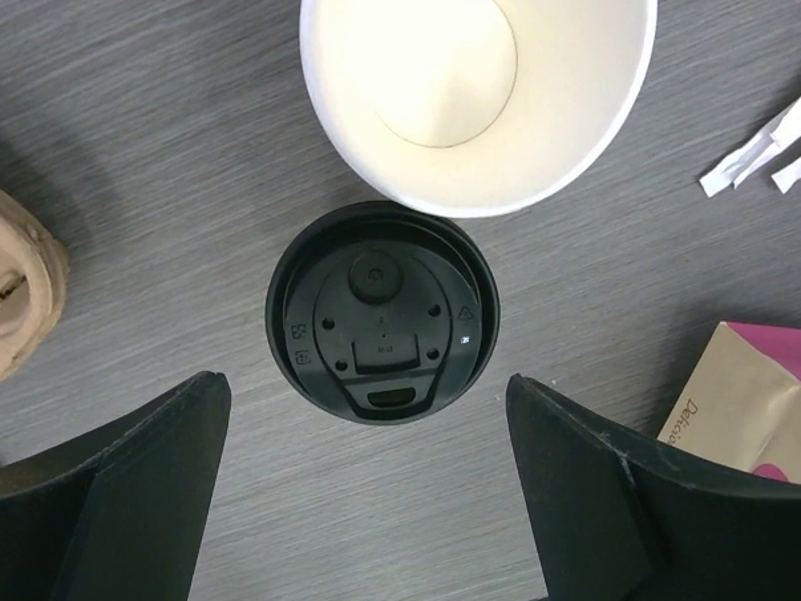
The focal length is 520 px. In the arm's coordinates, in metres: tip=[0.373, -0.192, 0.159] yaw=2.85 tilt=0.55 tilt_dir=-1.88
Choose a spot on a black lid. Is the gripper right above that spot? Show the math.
Black lid: at (381, 305)
Where the gripper would land: (366, 335)
Gap right in the picture ≈ 0.005 m
Gap up in the picture ≈ 0.012 m
Picture right, in the arm's axes = (cos(yaw), sin(yaw)) = (cos(2.85), sin(2.85)) = (-0.958, 0.287)
Picture up, in the arm's axes = (-sin(yaw), cos(yaw)) = (-0.287, -0.958)
Move = gap right × picture right + gap up × picture up = 0.005 × (-0.958, 0.287) + 0.012 × (-0.287, -0.958) = (-0.008, -0.010) m
Target = tip + move = (0.373, -0.192) + (-0.008, -0.010) = (0.365, -0.202) m
Length of the move = √((-0.008)² + (-0.010)²) = 0.013 m
Lined up (within 0.02 m)? 0.013 < 0.02, so yes
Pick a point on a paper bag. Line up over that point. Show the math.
Paper bag: at (736, 418)
Where the gripper would land: (366, 335)
Gap right in the picture ≈ 0.182 m
Gap up in the picture ≈ -0.061 m
Picture right, in the arm's axes = (cos(yaw), sin(yaw)) = (cos(2.85), sin(2.85)) = (-0.958, 0.287)
Picture up, in the arm's axes = (-sin(yaw), cos(yaw)) = (-0.287, -0.958)
Move = gap right × picture right + gap up × picture up = 0.182 × (-0.958, 0.287) + (-0.061) × (-0.287, -0.958) = (-0.157, 0.111) m
Target = tip + move = (0.373, -0.192) + (-0.157, 0.111) = (0.216, -0.081) m
Length of the move = √((-0.157)² + 0.111²) = 0.192 m
Lined up before moving (within 0.02 m)? 0.192 ≥ 0.02, so no
